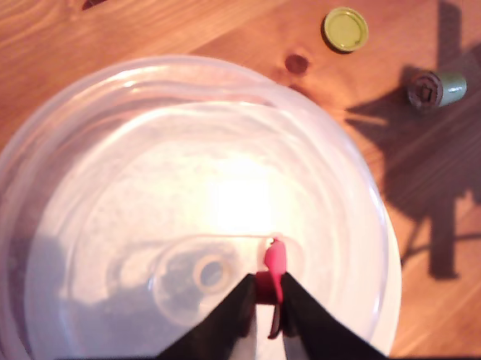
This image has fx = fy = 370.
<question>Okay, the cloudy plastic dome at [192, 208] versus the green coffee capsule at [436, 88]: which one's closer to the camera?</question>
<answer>the cloudy plastic dome</answer>
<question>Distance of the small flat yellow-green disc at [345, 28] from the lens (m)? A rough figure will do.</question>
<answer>0.25 metres</answer>
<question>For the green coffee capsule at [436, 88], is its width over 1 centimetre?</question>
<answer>yes</answer>
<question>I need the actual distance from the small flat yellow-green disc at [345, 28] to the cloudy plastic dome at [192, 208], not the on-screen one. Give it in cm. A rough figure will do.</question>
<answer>16 centimetres</answer>
